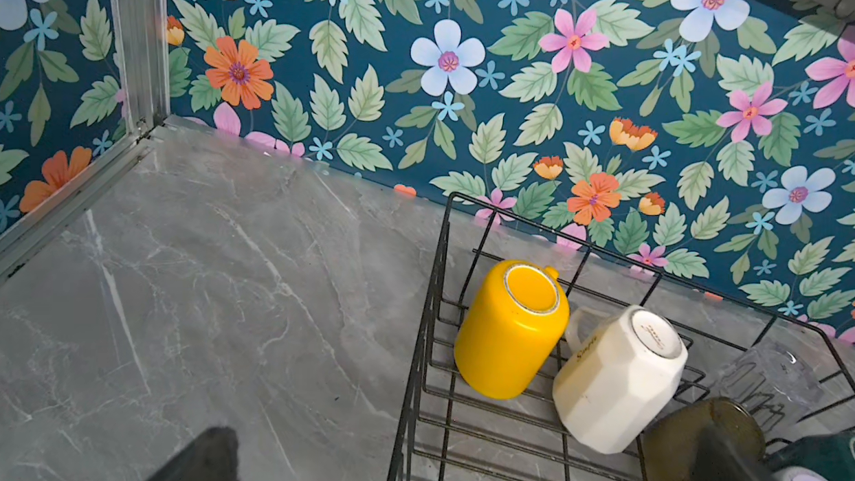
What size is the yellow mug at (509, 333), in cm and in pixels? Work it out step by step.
Actual size ≈ 12.0 cm
Opposite edges: (478, 392), (544, 268)
Size in the image = √((544 - 478)² + (392 - 268)²) = 140 px
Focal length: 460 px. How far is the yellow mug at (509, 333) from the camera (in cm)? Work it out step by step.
Depth = focal length · actual size / size in the image = 460 · 12.0 / 140 = 39.4 cm
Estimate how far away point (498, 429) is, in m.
0.428
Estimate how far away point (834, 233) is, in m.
0.655
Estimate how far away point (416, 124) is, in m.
0.607
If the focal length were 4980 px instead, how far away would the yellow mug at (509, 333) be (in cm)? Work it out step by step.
Depth = focal length · actual size / size in the image = 4980 · 12.0 / 140 = 426.9 cm
